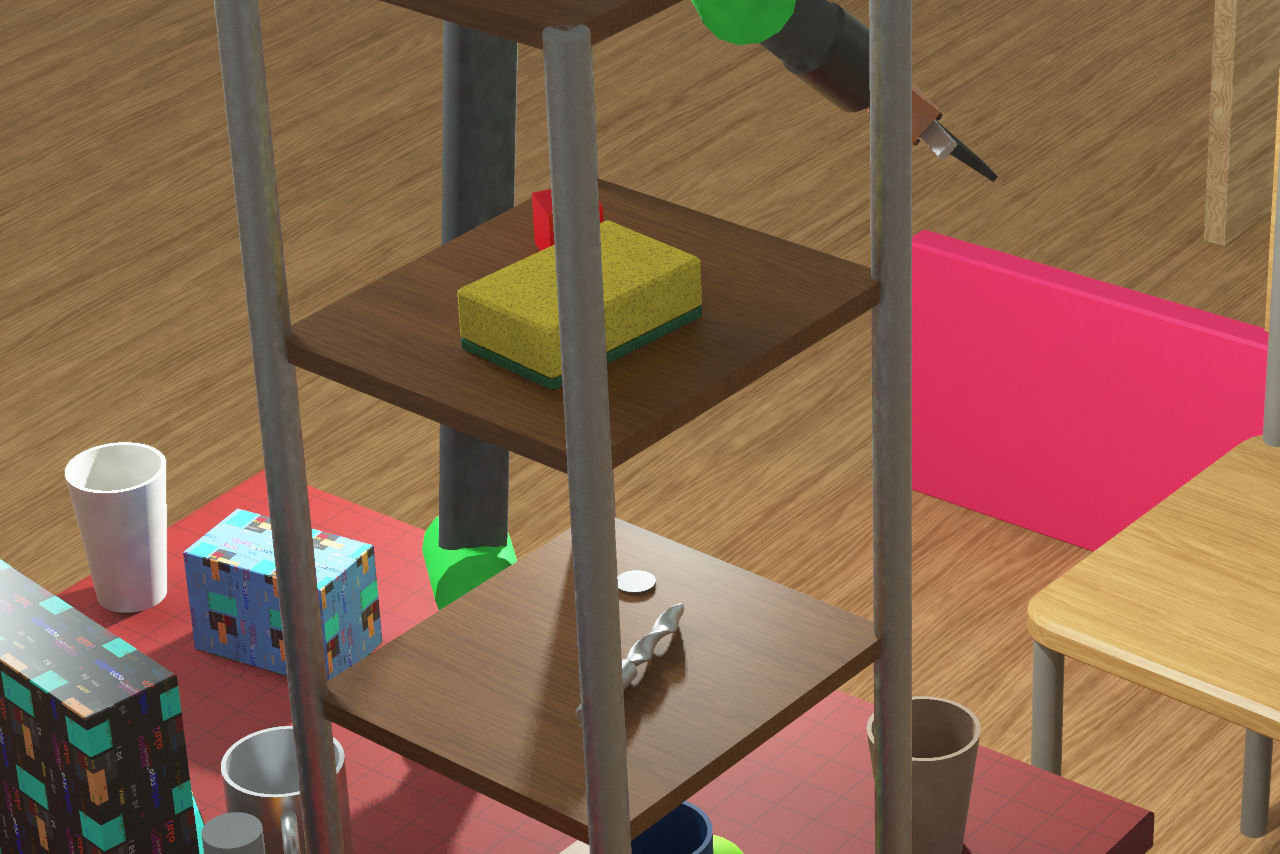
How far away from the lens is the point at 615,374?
5.713ft

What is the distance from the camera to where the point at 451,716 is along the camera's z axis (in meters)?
1.879

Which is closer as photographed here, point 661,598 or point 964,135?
point 661,598

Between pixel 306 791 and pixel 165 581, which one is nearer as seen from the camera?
pixel 306 791

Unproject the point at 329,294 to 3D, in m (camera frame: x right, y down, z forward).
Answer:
(-0.422, -0.180, 4.612)

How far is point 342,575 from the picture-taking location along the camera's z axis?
2.321 meters

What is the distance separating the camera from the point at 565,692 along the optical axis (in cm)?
189.5

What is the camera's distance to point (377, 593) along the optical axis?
2.368 metres

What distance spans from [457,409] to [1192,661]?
1.351m

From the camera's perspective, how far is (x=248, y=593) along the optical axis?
92.03 inches

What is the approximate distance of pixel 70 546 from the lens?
13.317ft

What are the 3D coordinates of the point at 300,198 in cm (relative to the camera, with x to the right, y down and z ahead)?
(-48.9, -32.9, 488.1)

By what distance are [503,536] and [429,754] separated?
388 millimetres

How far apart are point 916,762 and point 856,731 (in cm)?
18.9

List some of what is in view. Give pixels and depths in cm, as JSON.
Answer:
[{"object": "coin", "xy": [636, 582], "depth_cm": 198.9}, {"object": "cup", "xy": [122, 522], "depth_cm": 239.1}]

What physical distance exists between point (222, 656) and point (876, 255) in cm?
74.9

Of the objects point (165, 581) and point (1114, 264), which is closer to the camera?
point (165, 581)

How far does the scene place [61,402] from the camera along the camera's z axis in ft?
14.351
